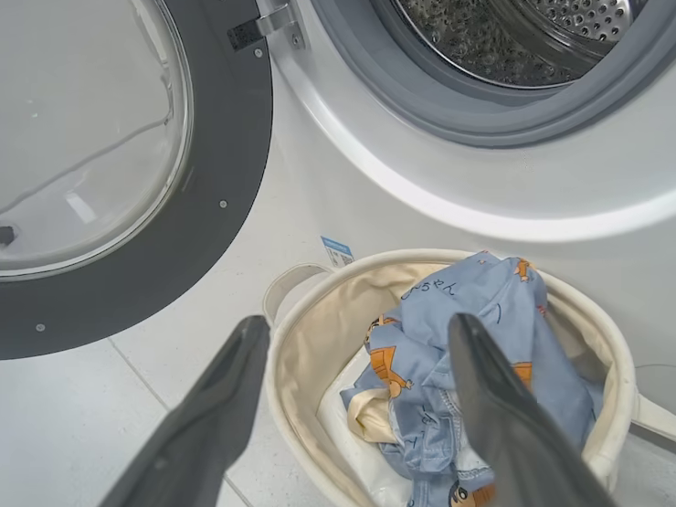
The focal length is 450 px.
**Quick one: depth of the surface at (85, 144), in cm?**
39.8

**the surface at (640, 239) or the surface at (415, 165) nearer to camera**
surface at (640, 239)

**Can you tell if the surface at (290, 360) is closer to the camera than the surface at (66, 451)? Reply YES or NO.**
YES.

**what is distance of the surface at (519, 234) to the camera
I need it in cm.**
39.8

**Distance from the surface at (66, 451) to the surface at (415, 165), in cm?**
71.3

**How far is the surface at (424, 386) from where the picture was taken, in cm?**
32.6

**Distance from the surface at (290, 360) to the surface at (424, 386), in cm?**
15.8

